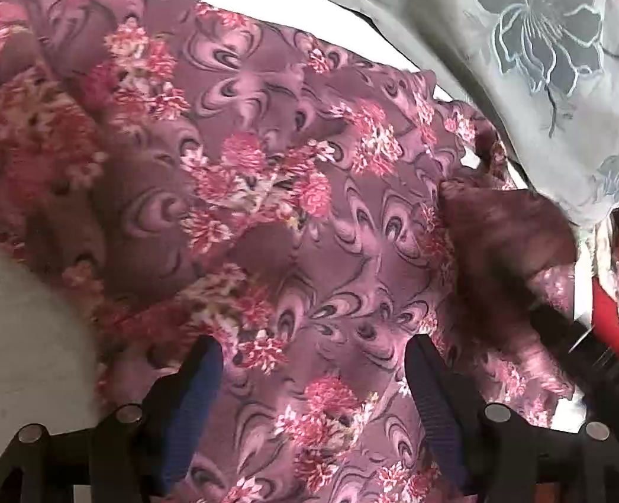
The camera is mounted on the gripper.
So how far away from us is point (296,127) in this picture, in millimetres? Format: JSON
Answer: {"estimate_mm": 180}
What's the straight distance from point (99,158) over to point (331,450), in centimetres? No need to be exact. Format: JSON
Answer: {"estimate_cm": 16}
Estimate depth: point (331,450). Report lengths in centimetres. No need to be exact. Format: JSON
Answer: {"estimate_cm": 16}
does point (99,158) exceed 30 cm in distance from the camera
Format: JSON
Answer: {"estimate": false}
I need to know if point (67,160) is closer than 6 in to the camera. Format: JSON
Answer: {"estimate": true}
